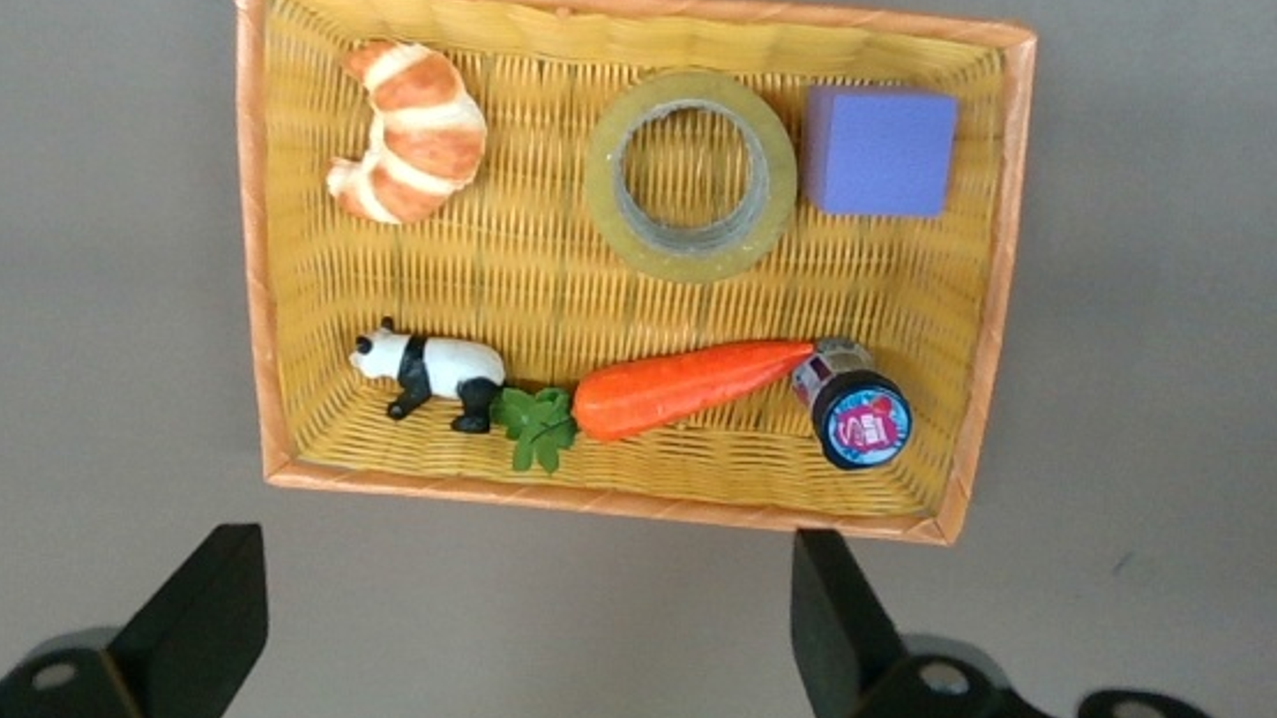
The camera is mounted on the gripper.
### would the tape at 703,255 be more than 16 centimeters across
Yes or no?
no

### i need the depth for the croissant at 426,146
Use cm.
roughly 46.5 centimeters

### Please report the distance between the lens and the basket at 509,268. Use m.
roughly 0.532 meters

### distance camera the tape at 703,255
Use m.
roughly 0.476 meters

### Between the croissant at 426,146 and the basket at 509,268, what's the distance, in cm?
roughly 10.1 centimeters

